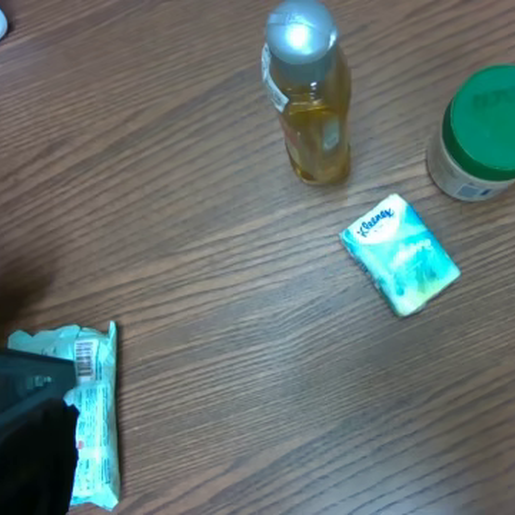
Q1. Rotating the picture 90 degrees counterclockwise, which would sit farther left, the teal tissue pack at [392, 245] or the bottle at [303, 63]?
A. the bottle B. the teal tissue pack
A1. A

Q2. Should a rope on the teal tissue pack at [392, 245] be pulled leftwards to centre it in the frame?
A. yes B. no
A2. A

Q3. If you reflected this image in a mirror held along its side edge, would the reflection show the teal tissue pack at [392, 245] to the right or left of the bottle at [303, 63]?
A. right B. left
A3. B

Q4. Treating the picture as a map oriented with north at the top, which is further south: the bottle at [303, 63] or the teal tissue pack at [392, 245]?
A. the teal tissue pack B. the bottle
A4. A

Q5. Should I tell a person facing the camera to turn to their left from the bottle at [303, 63] to find the green-lidded jar at [498, 135]?
A. yes B. no
A5. A

Q6. Suppose one were moved onto the camera's line of sight to the other, both keeping their distances. Which of the teal tissue pack at [392, 245] or the bottle at [303, 63] would do the blocking?
A. the bottle B. the teal tissue pack
A6. A

